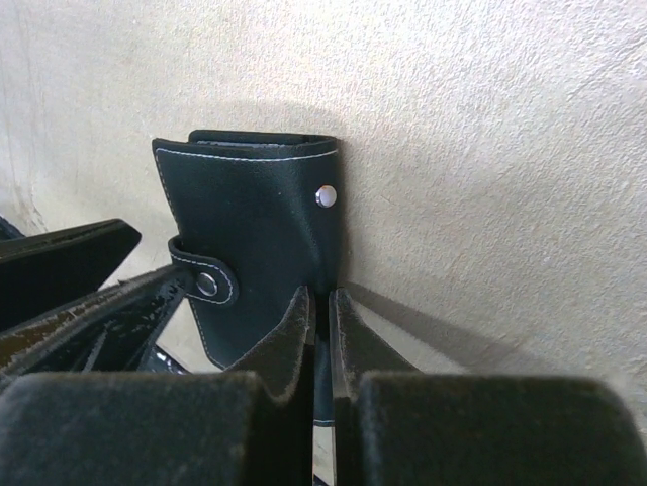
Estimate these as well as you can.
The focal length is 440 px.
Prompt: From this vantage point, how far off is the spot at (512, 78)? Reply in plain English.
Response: Roughly 10.0 cm.

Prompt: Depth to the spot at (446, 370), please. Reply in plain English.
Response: Looks like 14.2 cm.

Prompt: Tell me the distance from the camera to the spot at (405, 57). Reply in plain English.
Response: Estimated at 11.3 cm.

